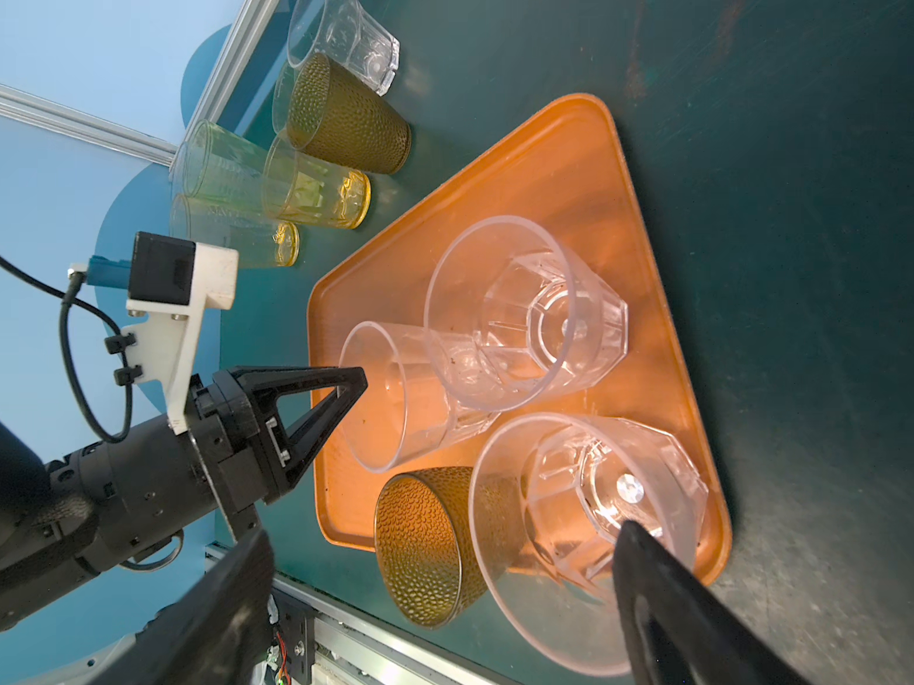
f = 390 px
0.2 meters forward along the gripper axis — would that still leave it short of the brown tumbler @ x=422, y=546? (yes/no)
No.
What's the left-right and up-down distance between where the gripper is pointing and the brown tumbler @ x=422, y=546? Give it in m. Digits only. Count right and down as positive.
[-0.01, 0.12]
